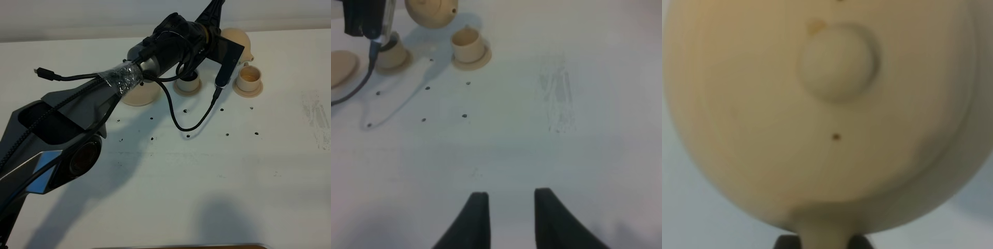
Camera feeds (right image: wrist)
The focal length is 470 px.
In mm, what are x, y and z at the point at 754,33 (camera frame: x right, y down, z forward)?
(-16, -20, 105)

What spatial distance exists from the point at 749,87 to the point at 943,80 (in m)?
0.044

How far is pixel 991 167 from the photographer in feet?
0.714

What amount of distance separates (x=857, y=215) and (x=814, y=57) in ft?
0.128

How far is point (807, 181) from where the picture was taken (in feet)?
0.356

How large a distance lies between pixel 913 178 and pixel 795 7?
0.159 feet

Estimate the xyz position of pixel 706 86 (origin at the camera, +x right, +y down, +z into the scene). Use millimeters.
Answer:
(-28, -9, 109)

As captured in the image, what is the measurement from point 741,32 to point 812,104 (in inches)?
0.89

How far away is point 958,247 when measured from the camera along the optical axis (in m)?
0.251

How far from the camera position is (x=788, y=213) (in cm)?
11.2

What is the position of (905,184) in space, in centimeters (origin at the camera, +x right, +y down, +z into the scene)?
(1.9, 1.4, 11.4)

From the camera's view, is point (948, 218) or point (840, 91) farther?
point (948, 218)

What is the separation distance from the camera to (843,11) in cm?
10.4

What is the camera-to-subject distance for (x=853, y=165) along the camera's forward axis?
108mm

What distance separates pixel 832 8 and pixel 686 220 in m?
0.200

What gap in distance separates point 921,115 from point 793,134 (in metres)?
0.030

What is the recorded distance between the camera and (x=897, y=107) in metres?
0.107

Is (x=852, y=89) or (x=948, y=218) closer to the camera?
(x=852, y=89)

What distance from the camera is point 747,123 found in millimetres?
108

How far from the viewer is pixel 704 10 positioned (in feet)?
0.353

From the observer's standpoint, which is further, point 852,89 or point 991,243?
point 991,243
